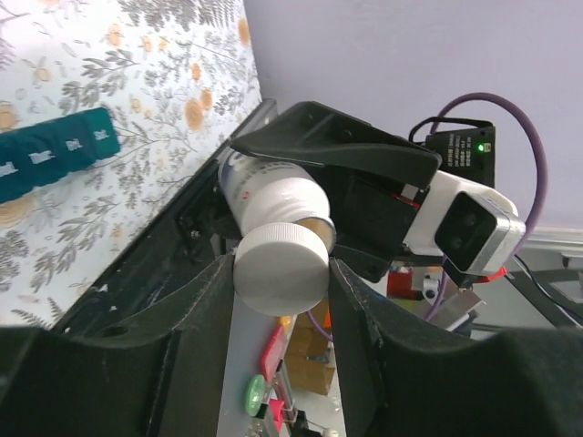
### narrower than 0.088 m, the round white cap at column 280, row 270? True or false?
true

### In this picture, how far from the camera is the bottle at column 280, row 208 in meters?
0.176

